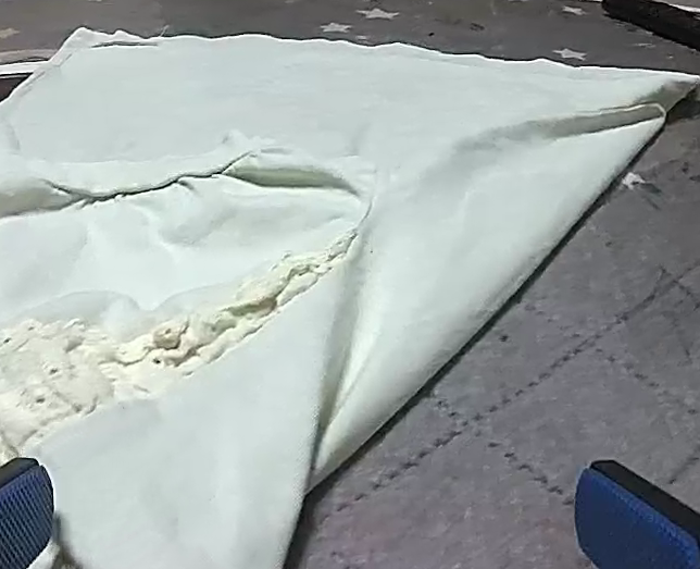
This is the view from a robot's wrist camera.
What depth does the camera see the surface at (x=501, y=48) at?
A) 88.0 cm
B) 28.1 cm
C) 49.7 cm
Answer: C
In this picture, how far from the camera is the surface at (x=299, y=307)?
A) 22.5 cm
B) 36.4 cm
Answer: A
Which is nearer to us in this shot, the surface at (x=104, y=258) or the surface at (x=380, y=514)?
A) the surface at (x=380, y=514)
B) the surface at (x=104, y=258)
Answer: A
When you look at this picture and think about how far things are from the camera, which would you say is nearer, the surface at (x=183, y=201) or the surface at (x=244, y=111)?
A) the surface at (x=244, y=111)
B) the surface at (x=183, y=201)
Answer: B
